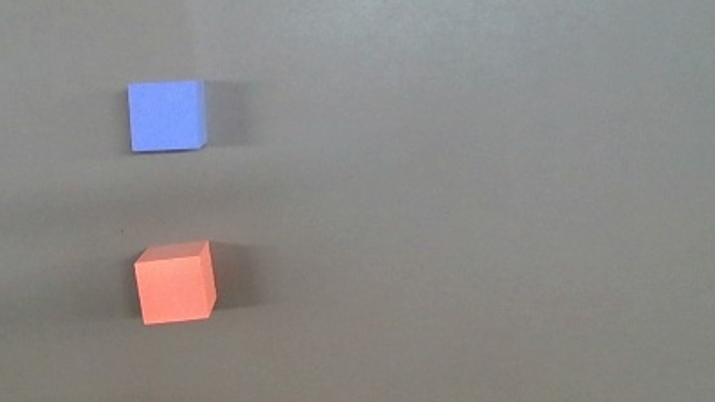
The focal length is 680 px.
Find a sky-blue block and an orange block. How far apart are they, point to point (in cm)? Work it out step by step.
Sky-blue block: at (167, 111), depth ≈ 60.1 cm
Orange block: at (174, 271), depth ≈ 62.8 cm
Gap across the image ≈ 14.5 cm
Depth gap = 62.8 - 60.1 = 2.7 cm
Total distance = √(gap across the image² + depth gap²) = √(14.5² + 2.7²) = 14.7 cm
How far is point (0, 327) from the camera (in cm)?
70.4
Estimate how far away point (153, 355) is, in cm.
70.4
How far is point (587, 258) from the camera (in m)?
0.671
